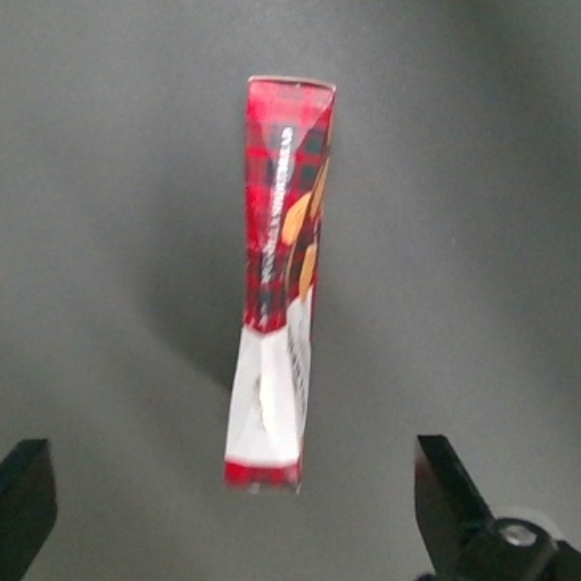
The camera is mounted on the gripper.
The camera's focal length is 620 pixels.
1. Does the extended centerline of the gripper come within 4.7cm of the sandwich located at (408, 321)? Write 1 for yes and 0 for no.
I don't see a sandwich.
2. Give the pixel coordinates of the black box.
I don't see any black box in this image.
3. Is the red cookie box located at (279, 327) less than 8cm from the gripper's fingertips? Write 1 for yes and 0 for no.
0
